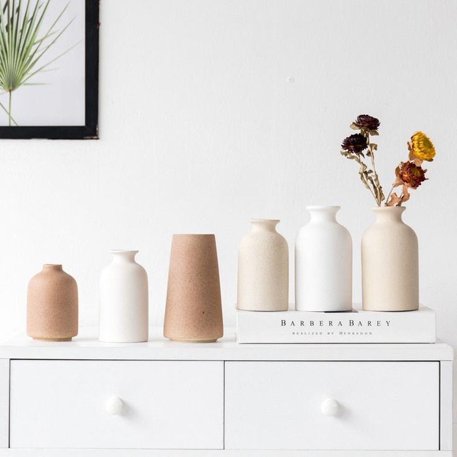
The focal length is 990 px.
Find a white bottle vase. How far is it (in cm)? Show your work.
Location: (323, 263)
Edge pixels: (323, 206), (323, 310)
Span in the image = 310 - 206 = 104 px
Actual span ≈ 14.6 cm
Depth = focal length · actual span / span in the image = 990 · 14.6 / 104 = 139.0 cm
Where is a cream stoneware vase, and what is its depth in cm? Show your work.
Location: (390, 263)
Edge pixels: (389, 207), (391, 310)
Span in the image = √((391 - 389)² + (310 - 207)²) = 103 px
Actual span ≈ 14.4 cm
Depth = focal length · actual span / span in the image = 990 · 14.4 / 103 = 138.4 cm
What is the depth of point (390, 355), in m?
1.34
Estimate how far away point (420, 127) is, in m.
1.60
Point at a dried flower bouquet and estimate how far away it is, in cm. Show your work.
Location: (402, 172)
Edge pixels: (349, 135), (420, 182)
Span in the image = √((420 - 349)² + (182 - 135)²) = 85 px
Actual span ≈ 12.2 cm
Depth = focal length · actual span / span in the image = 990 · 12.2 / 85 = 142.1 cm
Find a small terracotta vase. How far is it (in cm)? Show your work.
Location: (193, 290)
Edge pixels: (193, 235), (193, 341)
Span in the image = 341 - 235 = 106 px
Actual span ≈ 15.1 cm
Depth = focal length · actual span / span in the image = 990 · 15.1 / 106 = 141.0 cm
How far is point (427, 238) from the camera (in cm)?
160.2
